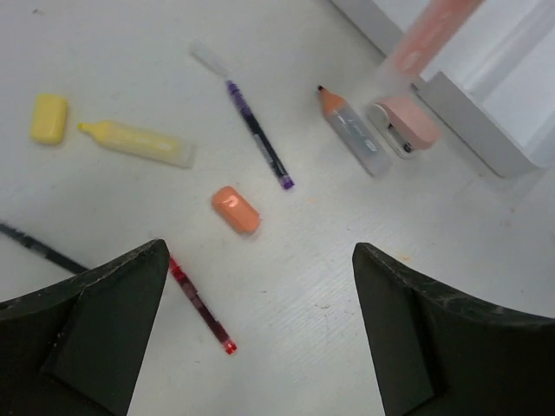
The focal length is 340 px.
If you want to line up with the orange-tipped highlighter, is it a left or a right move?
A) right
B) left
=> A)
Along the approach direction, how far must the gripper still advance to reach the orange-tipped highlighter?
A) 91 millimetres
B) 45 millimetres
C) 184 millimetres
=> C)
